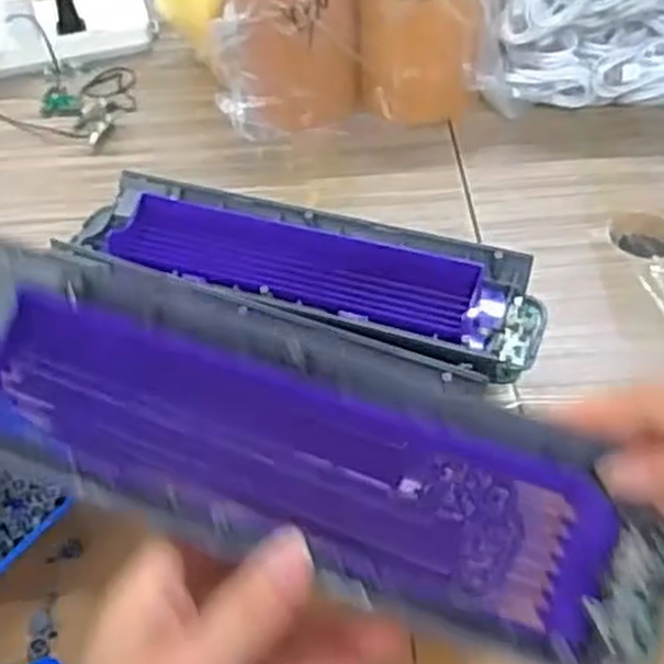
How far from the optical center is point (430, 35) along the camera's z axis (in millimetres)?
717

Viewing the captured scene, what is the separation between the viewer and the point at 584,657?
0.870 feet

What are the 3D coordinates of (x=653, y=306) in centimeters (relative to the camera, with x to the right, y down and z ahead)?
(23.0, -1.4, 62.2)

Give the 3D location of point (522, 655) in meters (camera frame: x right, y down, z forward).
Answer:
(0.061, 0.105, 0.262)

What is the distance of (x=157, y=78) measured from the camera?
83.0 centimetres

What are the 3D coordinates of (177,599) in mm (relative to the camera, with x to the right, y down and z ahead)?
(-49, 85, 256)

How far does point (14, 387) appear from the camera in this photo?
0.313 metres

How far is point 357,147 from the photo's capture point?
0.755 meters

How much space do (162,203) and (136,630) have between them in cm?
35.7

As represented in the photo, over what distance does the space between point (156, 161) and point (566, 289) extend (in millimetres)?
394

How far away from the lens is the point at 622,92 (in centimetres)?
75.7

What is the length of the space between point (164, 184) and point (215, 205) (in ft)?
0.127

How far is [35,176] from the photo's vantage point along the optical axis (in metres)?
0.748

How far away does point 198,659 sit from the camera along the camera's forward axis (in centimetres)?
23.7

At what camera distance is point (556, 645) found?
0.839 feet

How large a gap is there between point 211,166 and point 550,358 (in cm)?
39.6
